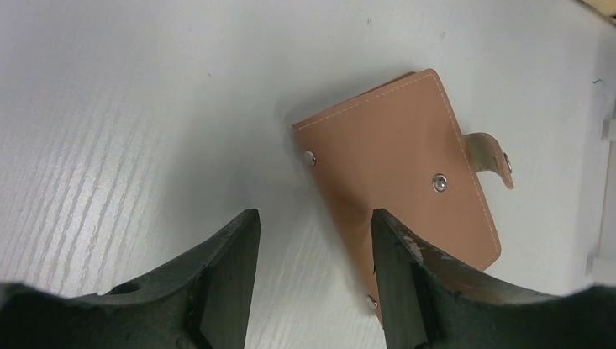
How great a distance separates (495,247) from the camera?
184 millimetres

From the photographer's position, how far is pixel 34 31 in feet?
0.434

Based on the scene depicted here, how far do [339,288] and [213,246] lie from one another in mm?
87

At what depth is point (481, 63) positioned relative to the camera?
197mm

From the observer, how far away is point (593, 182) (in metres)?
0.227

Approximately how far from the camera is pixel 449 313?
61mm

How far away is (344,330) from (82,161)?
13.4 centimetres

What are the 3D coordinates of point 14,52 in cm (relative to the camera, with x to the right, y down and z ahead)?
(-10.4, -4.3, 13.1)

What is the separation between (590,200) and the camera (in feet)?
0.740

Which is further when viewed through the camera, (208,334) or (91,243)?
(91,243)

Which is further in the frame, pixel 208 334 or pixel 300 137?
pixel 300 137

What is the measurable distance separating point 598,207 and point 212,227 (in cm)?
24.1

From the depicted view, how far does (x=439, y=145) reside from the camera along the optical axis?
171 mm

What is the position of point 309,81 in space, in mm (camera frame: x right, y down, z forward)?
(1, -42, 166)

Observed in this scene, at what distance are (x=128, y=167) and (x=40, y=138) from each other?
30 millimetres

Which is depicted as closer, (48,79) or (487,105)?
(48,79)

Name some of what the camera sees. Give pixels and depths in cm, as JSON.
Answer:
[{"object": "card holder", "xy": [398, 171], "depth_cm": 16.3}]

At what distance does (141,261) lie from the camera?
144 millimetres
